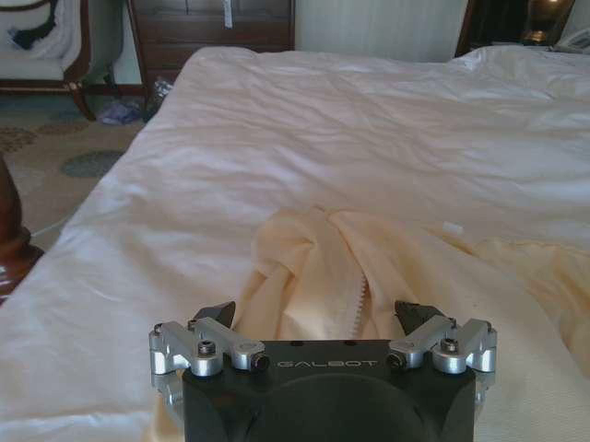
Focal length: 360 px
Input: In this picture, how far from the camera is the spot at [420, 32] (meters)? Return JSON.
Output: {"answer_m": 3.255}
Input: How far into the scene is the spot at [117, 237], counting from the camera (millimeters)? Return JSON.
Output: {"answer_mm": 363}
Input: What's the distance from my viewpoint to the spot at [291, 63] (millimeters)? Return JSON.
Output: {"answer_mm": 1247}
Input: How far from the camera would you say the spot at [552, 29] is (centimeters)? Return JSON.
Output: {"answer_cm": 209.7}
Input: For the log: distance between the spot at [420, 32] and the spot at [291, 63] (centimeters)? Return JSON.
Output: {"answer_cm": 259.2}
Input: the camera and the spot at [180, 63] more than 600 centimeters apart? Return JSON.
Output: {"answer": false}
